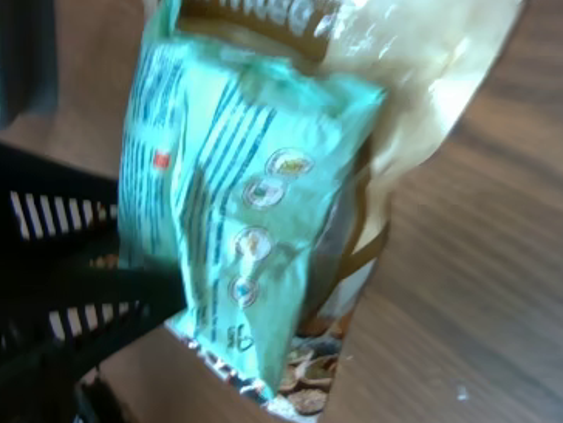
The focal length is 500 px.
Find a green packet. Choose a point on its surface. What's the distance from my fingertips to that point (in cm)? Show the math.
Where the fingertips would meet: pixel (336, 368), depth ≈ 9.5 cm
Green packet: pixel (246, 132), depth ≈ 13.3 cm
Forward = object depth - fingertip depth = 13.3 - 9.5 = 3.8 cm
Right of the fingertips ≈ -2.4 cm
Down from the fingertips ≈ -4.8 cm
Distance = sqrt(forward^2 + right^2 + down^2) = sqrt(3.8^2 + (-2.4)^2 + (-4.8)^2) = 6.6 cm
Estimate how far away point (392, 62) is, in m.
0.140
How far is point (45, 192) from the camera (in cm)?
17.9
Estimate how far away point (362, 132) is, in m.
0.133
